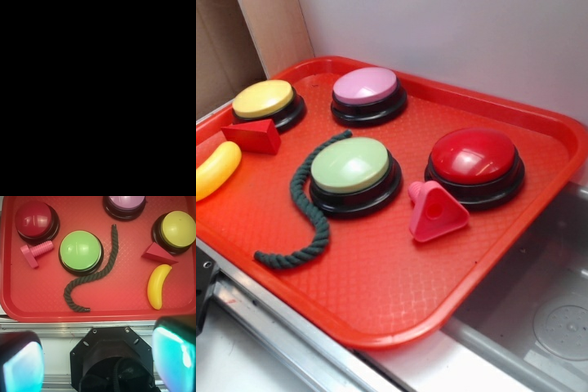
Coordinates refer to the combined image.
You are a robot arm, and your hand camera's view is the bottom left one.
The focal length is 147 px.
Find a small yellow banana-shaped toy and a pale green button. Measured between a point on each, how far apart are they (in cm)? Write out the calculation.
Small yellow banana-shaped toy: at (158, 286), depth ≈ 26.6 cm
Pale green button: at (81, 250), depth ≈ 25.3 cm
Offset across the image ≈ 15.4 cm
Depth offset = 26.6 - 25.3 = 1.3 cm
Total distance = sqrt(offset across the image^2 + depth offset^2) = sqrt(15.4^2 + 1.3^2) = 15.5 cm
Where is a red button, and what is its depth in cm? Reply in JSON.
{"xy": [34, 218], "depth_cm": 25.7}
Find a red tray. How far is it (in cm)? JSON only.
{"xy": [102, 307], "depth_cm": 28.6}
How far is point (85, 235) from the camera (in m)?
0.255
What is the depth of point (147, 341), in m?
0.279
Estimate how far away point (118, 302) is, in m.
0.287
